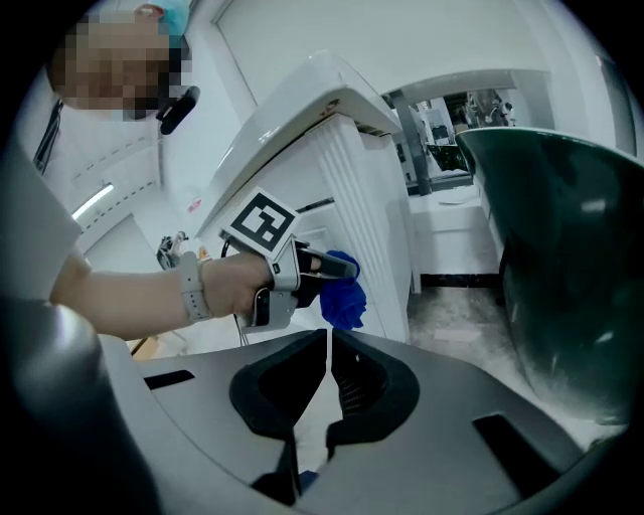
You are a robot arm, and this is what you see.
Query: Which one is less deep in the scene, point column 354, row 192 or the cloth at pixel column 345, row 293?
Result: Point column 354, row 192
Query: What's the distance from my viewpoint to point column 387, row 300?
Result: 10.7 inches
Query: How far away from the viewer does point column 459, row 181 sit?
Result: 22.7 inches
Query: In this picture, how far from the camera is point column 387, row 245?
Result: 8.4 inches
Query: how far behind point column 228, row 198, depth-wise, is point column 422, row 171?
Result: 11.9 inches
